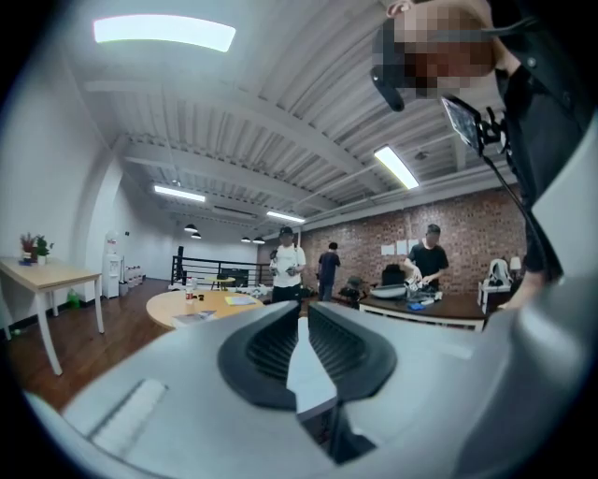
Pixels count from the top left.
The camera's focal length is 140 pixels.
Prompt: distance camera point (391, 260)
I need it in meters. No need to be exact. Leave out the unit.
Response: 2.68

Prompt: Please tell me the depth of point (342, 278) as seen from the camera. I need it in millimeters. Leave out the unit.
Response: 3645

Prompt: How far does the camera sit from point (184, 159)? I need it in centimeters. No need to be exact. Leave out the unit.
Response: 191

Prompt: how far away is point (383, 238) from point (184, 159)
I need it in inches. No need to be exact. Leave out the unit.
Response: 169

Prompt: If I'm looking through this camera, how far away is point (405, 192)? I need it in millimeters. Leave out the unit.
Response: 2349

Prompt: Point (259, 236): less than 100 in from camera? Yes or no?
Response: No.

